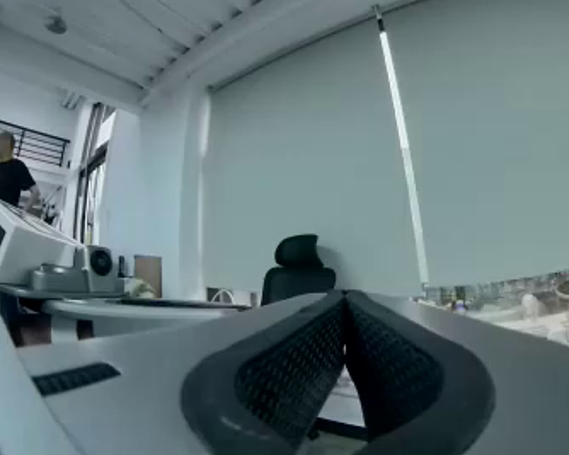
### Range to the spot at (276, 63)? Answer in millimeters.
1810 mm

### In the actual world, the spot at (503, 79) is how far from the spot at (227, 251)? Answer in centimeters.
213.7 cm

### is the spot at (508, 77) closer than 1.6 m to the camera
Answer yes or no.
Yes

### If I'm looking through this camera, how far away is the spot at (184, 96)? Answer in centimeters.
225.4 cm

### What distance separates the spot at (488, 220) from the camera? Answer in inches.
38.3 in

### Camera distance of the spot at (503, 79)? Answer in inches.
33.7 in

